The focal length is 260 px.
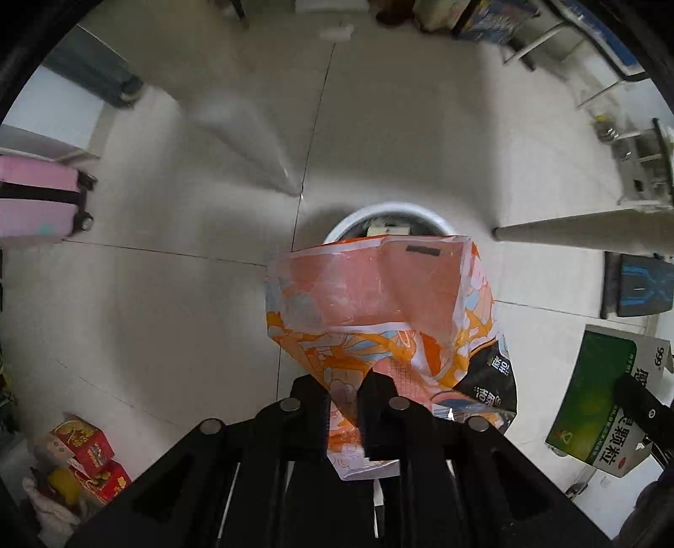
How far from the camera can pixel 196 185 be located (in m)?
0.598

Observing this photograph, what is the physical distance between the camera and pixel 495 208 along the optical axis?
0.638 m

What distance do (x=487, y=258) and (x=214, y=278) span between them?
77.0cm

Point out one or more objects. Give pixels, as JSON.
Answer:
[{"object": "orange snack wrapper", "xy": [370, 312]}]

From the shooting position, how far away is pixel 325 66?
1.823ft

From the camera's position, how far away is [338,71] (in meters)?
0.560

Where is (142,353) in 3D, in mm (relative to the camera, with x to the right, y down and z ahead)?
(-669, 227, 666)

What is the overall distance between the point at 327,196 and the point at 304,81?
371 millimetres

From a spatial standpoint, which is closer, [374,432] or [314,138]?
[374,432]

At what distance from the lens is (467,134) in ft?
1.963

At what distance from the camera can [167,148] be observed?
1.877 feet

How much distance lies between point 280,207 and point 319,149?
0.183 meters

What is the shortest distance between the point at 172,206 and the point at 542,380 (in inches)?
56.45

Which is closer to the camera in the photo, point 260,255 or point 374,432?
point 374,432

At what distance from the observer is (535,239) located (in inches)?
18.65

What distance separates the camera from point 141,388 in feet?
2.252

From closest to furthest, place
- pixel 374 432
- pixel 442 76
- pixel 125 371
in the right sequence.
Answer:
pixel 374 432 → pixel 442 76 → pixel 125 371

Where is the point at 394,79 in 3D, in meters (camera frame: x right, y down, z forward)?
(0.159, -0.609, 0.568)
